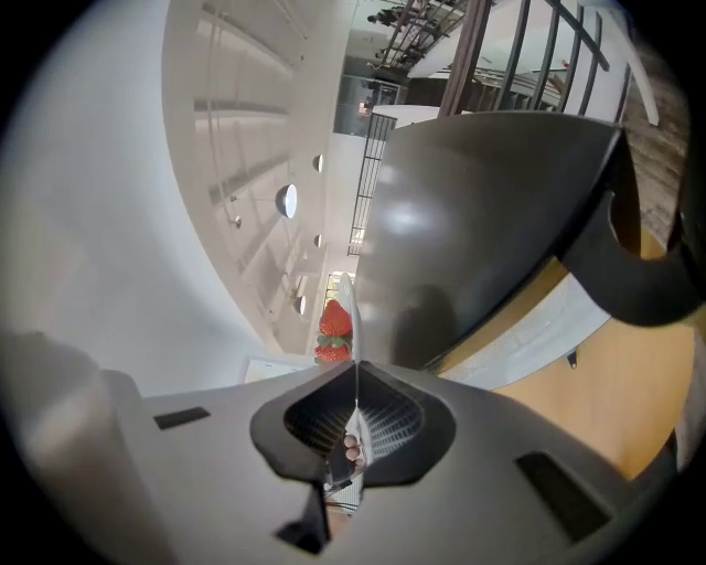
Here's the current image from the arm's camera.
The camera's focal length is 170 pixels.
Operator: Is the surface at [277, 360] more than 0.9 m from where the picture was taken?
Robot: Yep
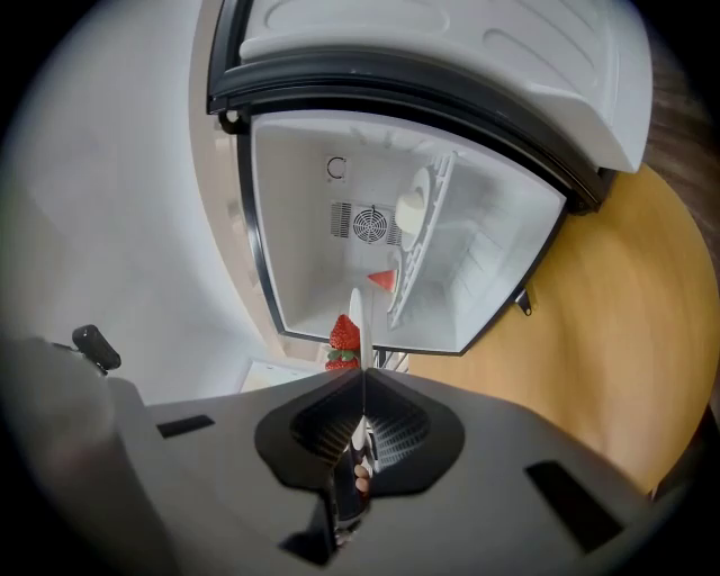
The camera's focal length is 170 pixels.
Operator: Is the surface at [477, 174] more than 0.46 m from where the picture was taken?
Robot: Nope
